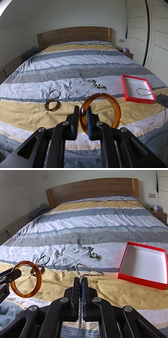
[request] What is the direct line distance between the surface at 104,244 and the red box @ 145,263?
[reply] about 24.7 cm
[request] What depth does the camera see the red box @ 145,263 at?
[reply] about 38.3 cm
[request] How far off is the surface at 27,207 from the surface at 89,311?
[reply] about 240.3 cm
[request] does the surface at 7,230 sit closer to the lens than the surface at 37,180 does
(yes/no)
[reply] yes
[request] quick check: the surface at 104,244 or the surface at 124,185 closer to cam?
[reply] the surface at 104,244
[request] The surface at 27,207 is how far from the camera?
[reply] about 180.0 cm
